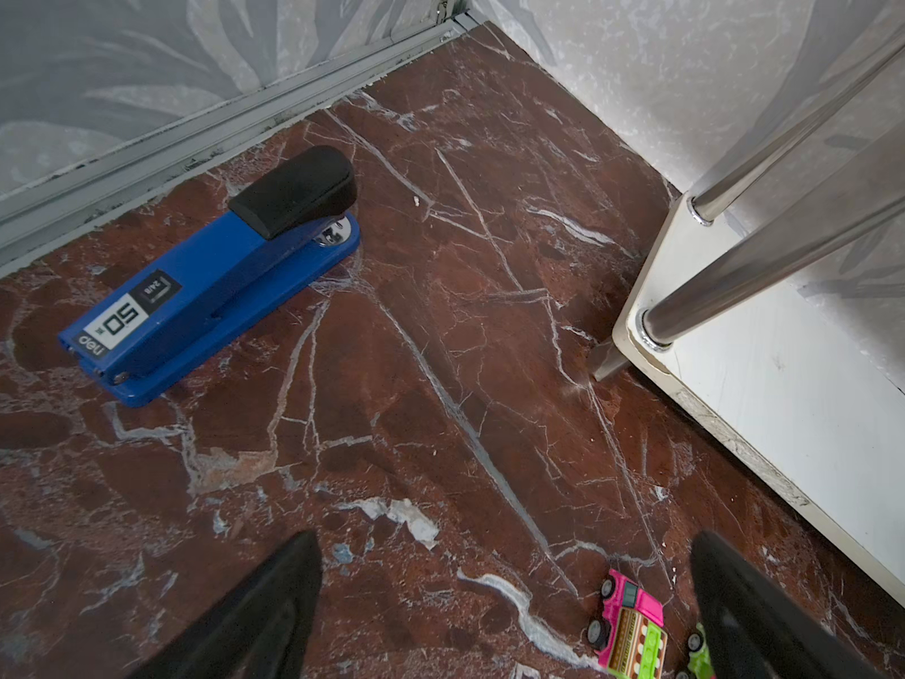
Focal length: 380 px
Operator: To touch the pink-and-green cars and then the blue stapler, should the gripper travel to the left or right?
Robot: left
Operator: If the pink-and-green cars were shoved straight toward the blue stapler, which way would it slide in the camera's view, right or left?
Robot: left
